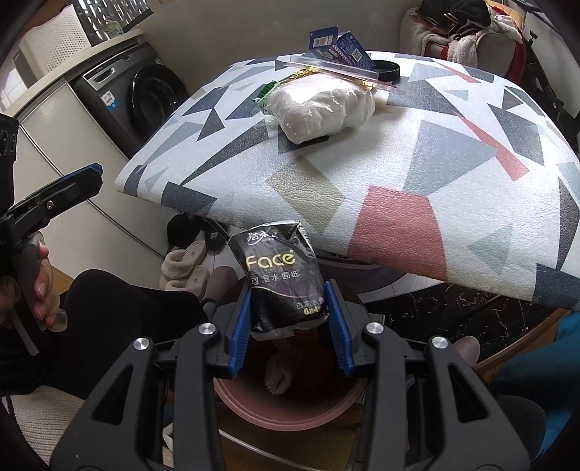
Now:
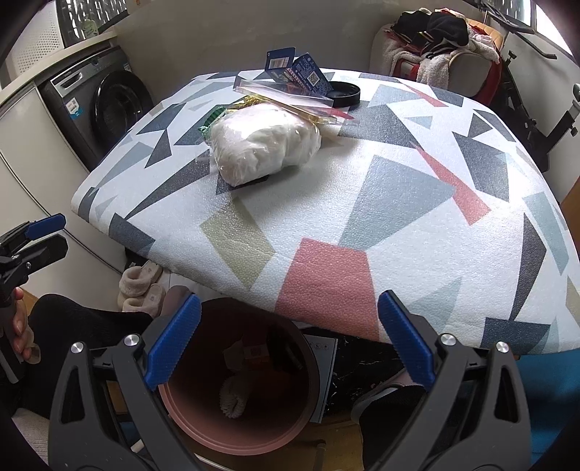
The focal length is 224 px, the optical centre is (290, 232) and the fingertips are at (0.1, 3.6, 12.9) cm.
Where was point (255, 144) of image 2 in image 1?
[319, 103]
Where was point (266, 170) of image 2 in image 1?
[329, 128]
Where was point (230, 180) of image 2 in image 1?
[295, 137]
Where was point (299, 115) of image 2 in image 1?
[353, 82]
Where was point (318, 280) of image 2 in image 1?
[388, 221]
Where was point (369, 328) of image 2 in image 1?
[438, 266]
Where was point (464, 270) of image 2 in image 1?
[514, 218]
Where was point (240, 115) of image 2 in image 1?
[298, 83]
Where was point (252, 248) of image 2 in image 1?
[322, 196]
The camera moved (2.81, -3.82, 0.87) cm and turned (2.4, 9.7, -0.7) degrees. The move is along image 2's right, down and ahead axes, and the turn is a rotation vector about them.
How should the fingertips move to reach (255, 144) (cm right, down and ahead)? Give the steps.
In image 1: (319, 103)
Lens distortion: too large to triangulate
Estimated depth ≈ 19.2 cm
Right of the camera ≈ -3.2 cm
Down from the camera ≈ -8.0 cm
From the fingertips = (right, down, depth) - fingertips = (-3.2, -8.0, 19.2) - (0.1, 3.6, 12.9) = (-3.3, -11.6, 6.3) cm
Would the fingertips close on that exact spot? no
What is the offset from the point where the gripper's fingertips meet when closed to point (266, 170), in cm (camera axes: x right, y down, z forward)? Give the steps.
In image 1: (329, 128)
Lens distortion: too large to triangulate
Estimated depth ≈ 20.9 cm
Right of the camera = (x - centre x) * depth / focal length = (266 - 290) * 20.9 / 224 = -2.2 cm
Down from the camera = (y - centre y) * depth / focal length = (170 - 232) * 20.9 / 224 = -5.8 cm
From the fingertips = (right, down, depth) - fingertips = (-2.2, -5.8, 20.9) - (0.1, 3.6, 12.9) = (-2.3, -9.4, 8.0) cm
Would the fingertips close on that exact spot? no
